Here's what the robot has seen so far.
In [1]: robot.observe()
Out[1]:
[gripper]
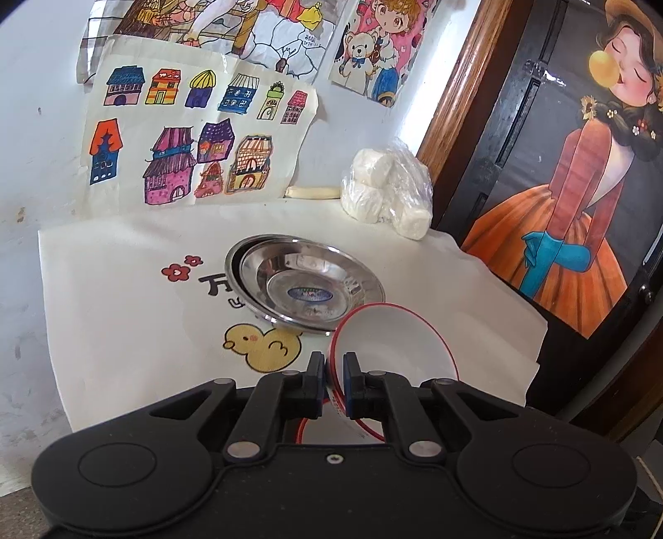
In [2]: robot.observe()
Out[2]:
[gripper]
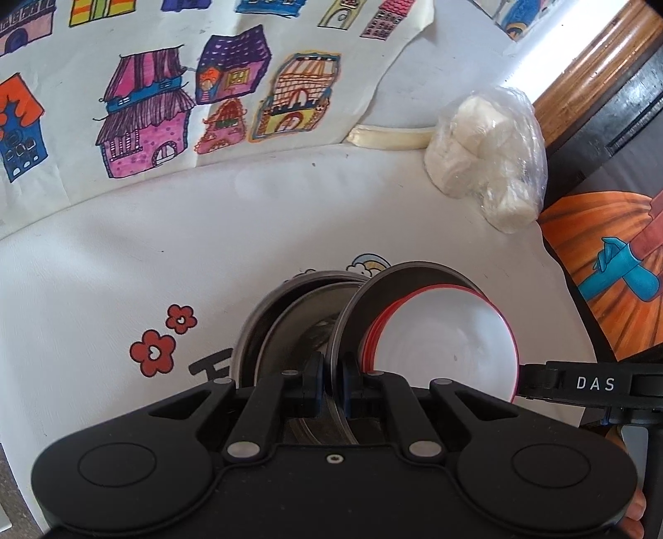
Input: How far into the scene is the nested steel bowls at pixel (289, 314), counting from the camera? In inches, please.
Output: 7.8
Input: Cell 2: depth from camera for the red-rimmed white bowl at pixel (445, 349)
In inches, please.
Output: 6.0
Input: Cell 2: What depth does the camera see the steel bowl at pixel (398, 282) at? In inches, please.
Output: 6.4
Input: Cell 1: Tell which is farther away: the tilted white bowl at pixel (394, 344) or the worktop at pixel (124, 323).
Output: worktop
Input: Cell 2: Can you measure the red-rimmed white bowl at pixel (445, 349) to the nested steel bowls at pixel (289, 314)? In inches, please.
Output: 3.9
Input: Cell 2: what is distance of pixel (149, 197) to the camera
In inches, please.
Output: 8.4
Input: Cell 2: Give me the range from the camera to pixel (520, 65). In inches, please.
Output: 15.1
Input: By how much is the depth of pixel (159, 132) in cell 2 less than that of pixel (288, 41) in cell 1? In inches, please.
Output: 6.3
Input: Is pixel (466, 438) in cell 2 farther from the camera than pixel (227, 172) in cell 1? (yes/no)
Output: No
